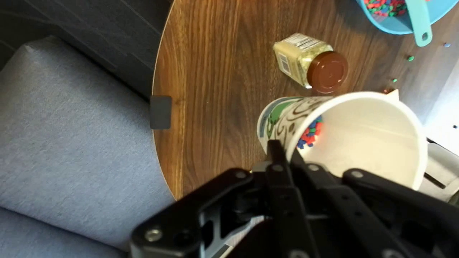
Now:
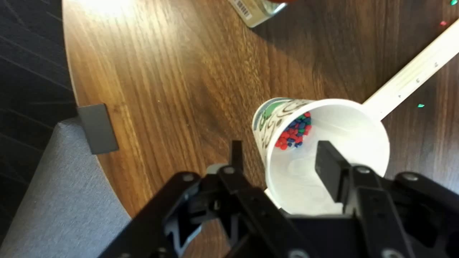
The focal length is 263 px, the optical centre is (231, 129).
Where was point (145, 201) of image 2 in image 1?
[176, 164]
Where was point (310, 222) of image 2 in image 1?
on the gripper
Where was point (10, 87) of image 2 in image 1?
out of view
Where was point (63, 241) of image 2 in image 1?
[15, 163]
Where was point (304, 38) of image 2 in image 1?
hidden
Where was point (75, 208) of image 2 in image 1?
[34, 134]
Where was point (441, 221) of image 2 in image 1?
on the gripper
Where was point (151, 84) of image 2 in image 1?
[206, 90]
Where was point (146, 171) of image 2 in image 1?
[184, 145]
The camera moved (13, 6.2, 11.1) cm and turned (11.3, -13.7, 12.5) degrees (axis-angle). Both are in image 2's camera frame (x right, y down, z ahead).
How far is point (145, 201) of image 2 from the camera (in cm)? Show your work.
Match in image 1: (176, 164)
Lens distortion: small
With the camera's turn undone = (176, 164) rotated by (-11.3, 13.7, -12.5) degrees = (253, 222)
Disparity in x = 253 − 145 = 108 px
Pixels from centre = 253 − 231 = 22 px
Depth = (focal length × move right − pixels from centre × move ahead) / disparity = (263 × 13 − 22 × 11.1) / 108 = (3419 − 244.2) / 108 = 3174.8 / 108 = 29.4 cm
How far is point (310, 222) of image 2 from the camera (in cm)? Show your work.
Match in image 1: it moves with the camera, so can't triangulate
Estimated depth ≈ 9.3 cm
